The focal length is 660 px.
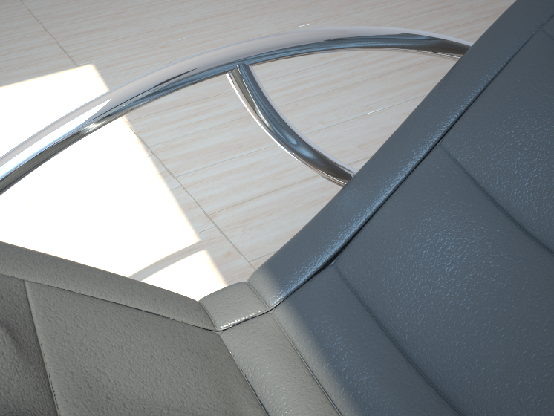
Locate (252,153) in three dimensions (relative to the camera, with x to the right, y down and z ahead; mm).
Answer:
(-76, -167, 2008)

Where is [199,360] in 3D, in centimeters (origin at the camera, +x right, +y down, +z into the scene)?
(-9, 17, 73)

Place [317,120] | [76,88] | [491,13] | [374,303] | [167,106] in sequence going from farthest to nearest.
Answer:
[491,13] > [76,88] > [167,106] > [317,120] > [374,303]

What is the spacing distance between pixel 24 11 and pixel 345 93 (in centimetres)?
243

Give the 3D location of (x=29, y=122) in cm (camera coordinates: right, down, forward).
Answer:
(-91, -31, 240)

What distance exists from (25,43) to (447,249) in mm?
3036

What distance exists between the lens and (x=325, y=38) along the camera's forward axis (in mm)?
823

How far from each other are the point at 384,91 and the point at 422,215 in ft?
5.19

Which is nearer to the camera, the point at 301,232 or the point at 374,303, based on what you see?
the point at 374,303

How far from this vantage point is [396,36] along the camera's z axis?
0.87 metres

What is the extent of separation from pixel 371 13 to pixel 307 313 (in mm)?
2577

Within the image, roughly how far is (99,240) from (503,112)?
3.80 ft

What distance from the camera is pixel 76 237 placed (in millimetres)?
1705

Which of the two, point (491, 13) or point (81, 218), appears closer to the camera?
point (81, 218)

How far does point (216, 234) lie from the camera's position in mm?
1652

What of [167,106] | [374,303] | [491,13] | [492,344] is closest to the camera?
[492,344]

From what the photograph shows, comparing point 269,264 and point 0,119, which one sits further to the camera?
point 0,119

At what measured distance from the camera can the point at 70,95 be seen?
2591 millimetres

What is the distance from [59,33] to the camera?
338 centimetres

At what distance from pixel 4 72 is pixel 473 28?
206 centimetres

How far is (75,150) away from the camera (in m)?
2.15

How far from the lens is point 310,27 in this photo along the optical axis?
303 centimetres

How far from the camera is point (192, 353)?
2.39 ft
